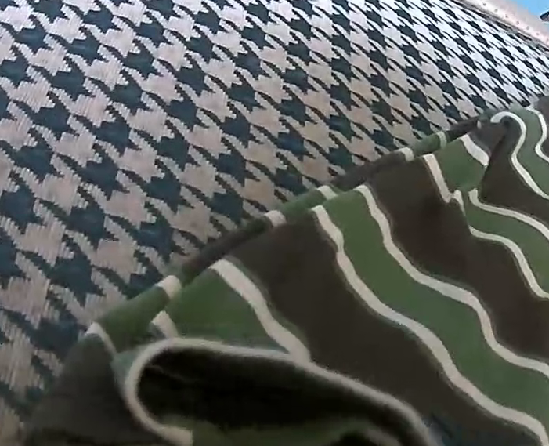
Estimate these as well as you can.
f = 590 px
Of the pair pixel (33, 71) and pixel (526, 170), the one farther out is pixel (526, 170).
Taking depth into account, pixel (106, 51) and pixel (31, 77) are 0.038 m apart.
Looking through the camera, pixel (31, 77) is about 0.213 m away.
